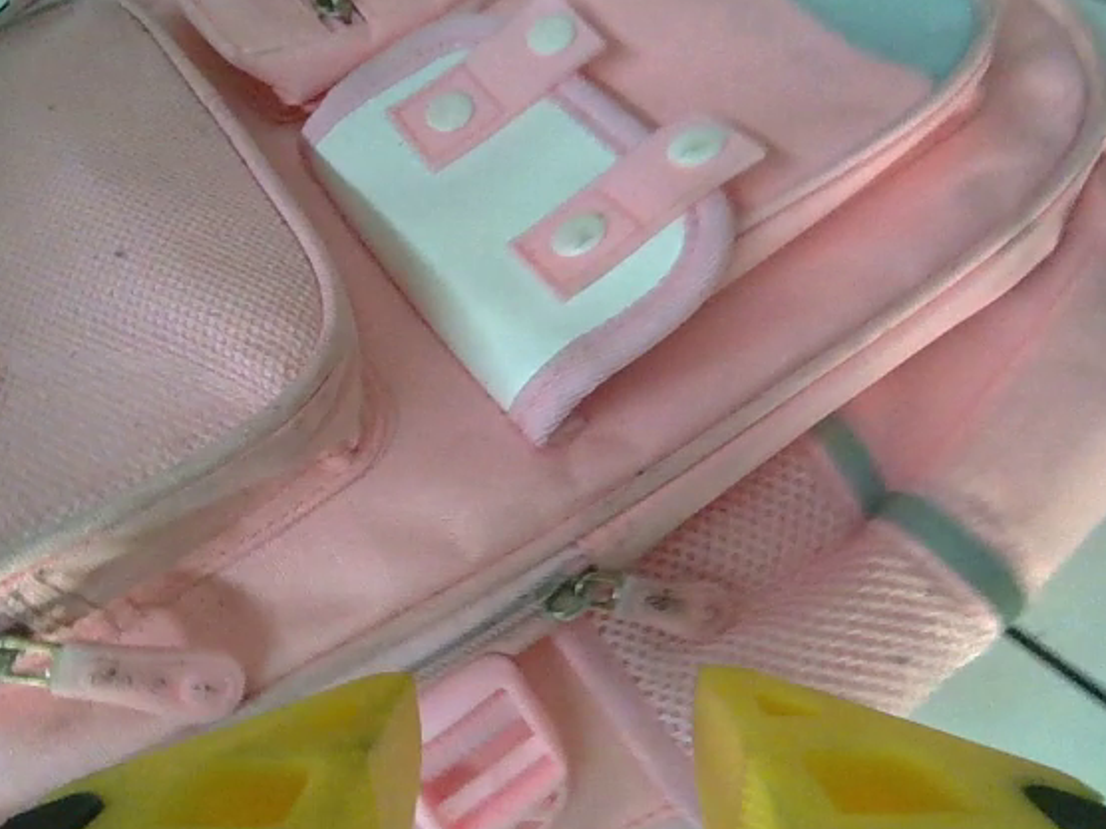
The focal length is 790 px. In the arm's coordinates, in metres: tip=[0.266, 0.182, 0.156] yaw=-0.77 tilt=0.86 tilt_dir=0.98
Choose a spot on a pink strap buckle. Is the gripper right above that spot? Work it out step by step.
Pink strap buckle: pixel (488, 756)
Going straight down, the gripper lands at: (626, 718)
Error right in the picture ≈ -0.028 m
Error up in the picture ≈ -0.007 m
Picture right, in the arm's axes = (cos(yaw), sin(yaw)) = (cos(-0.77), sin(-0.77)) = (0.718, -0.696)
Picture up, in the arm's axes = (-sin(yaw), cos(yaw)) = (0.696, 0.718)
Move = error right × picture right + error up × picture up = -0.028 × (0.718, -0.696) + (-0.007) × (0.696, 0.718) = (-0.025, 0.014) m
Goal = tip + move = (0.266, 0.182) + (-0.025, 0.014) = (0.241, 0.196) m
Distance to move = √((-0.025)² + 0.014²) = 0.029 m
Lined up (within 0.02 m)? 0.029 ≥ 0.02, so no
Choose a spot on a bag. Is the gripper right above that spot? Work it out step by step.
Bag: pixel (557, 235)
Going straight down, the gripper lands at: (626, 718)
Error right in the picture ≈ -0.008 m
Error up in the picture ≈ 0.103 m
Picture right, in the arm's axes = (cos(yaw), sin(yaw)) = (cos(-0.77), sin(-0.77)) = (0.718, -0.696)
Picture up, in the arm's axes = (-sin(yaw), cos(yaw)) = (0.696, 0.718)
Move = error right × picture right + error up × picture up = -0.008 × (0.718, -0.696) + 0.103 × (0.696, 0.718) = (0.066, 0.080) m
Goal = tip + move = (0.266, 0.182) + (0.066, 0.080) = (0.332, 0.262) m
Distance to move = √(0.066² + 0.080²) = 0.104 m
Lined up (within 0.02 m)? 0.104 ≥ 0.02, so no
